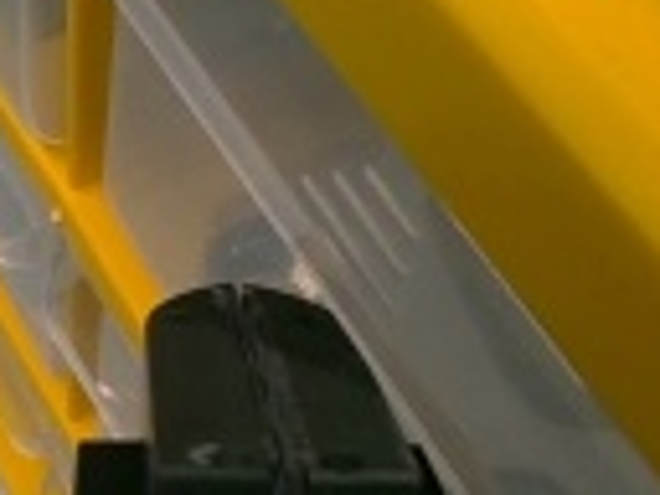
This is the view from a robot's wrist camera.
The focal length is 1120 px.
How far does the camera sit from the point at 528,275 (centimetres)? 7.9 centimeters.
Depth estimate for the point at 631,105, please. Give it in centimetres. 7.1 centimeters.
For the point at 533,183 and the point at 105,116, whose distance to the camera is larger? The point at 105,116.
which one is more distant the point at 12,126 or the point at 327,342 The point at 12,126.
